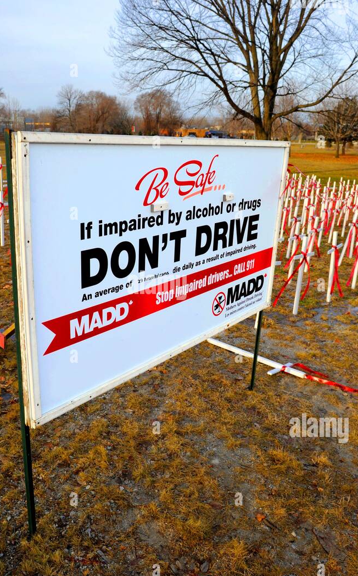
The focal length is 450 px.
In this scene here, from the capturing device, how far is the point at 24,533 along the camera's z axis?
288cm

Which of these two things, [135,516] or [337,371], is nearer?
[135,516]

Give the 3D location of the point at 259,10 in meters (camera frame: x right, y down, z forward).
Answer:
(3.16, -10.95, 18.75)

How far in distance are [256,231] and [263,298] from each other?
2.63ft

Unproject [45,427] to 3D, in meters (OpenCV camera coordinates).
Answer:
(-1.24, 1.29, 4.08)

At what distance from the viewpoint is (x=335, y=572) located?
2824mm

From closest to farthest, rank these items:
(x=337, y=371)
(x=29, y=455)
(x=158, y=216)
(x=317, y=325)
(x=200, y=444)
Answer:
(x=29, y=455)
(x=158, y=216)
(x=200, y=444)
(x=337, y=371)
(x=317, y=325)

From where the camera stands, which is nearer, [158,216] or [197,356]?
[158,216]

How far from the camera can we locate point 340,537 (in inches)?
122

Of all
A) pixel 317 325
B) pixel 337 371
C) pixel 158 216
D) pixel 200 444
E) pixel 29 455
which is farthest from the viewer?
pixel 317 325

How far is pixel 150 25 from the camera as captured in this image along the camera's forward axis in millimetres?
18831

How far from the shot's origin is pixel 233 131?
24.4m

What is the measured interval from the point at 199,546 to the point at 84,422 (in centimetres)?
168

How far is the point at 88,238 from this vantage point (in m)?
2.62

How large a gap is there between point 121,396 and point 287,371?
6.49ft

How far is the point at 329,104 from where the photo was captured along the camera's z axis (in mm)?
21351

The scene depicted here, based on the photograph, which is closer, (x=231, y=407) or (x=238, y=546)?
(x=238, y=546)

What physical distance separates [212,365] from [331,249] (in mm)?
2831

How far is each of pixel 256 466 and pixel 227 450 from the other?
0.30m

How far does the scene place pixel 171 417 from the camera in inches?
170

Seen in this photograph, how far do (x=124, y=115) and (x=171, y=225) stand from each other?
24196mm

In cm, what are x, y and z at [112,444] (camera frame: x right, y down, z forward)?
(-58, 136, 387)

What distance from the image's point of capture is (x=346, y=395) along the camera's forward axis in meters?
4.94
